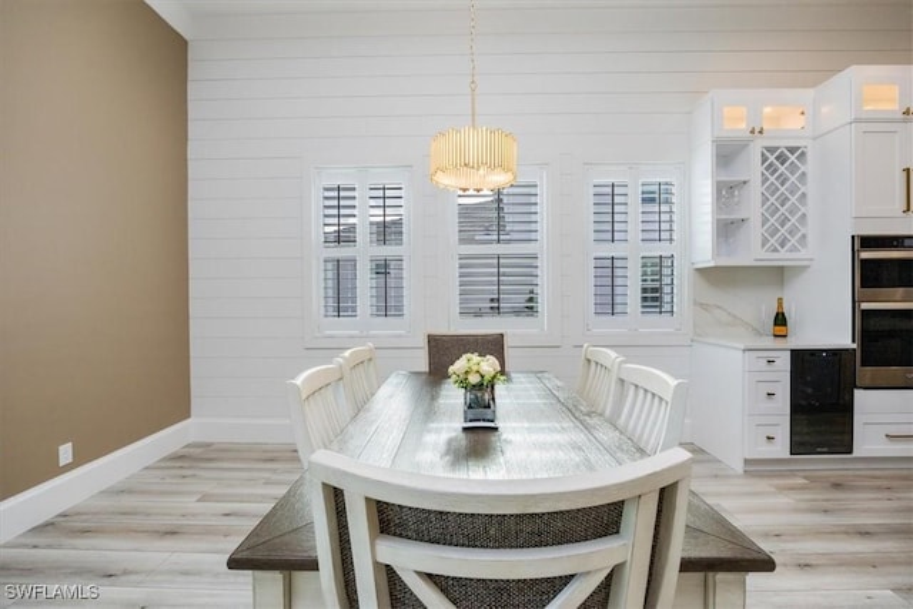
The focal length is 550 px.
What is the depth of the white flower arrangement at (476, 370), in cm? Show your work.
Endpoints: (447, 373), (501, 366)
True span ≈ 19.4 cm
Apparent span = √((501 − 447)² + (373 − 366)²) = 54 px
Distance from the camera = focal length × true span ÷ apparent span = 550 × 19.4 ÷ 54 = 197.6 cm
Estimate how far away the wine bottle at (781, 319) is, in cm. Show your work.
Endpoints: (780, 296), (780, 337)
True span ≈ 31.4 cm
Apparent span = 337 − 296 = 41 px
Distance from the camera = focal length × true span ÷ apparent span = 550 × 31.4 ÷ 41 = 421.2 cm
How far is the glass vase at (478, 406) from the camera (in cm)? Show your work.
Endpoints: (480, 386), (480, 427)
True span ≈ 14.8 cm
Apparent span = 427 − 386 = 41 px
Distance from the camera = focal length × true span ÷ apparent span = 550 × 14.8 ÷ 41 = 198.5 cm
